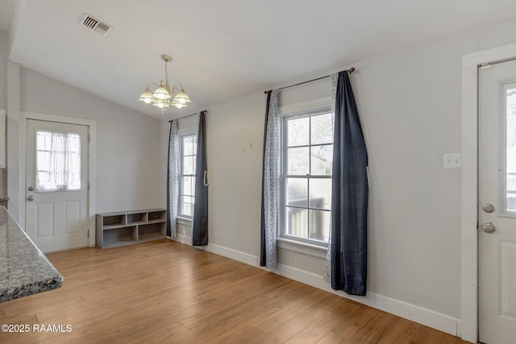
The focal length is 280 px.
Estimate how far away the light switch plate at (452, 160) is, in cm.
228.3
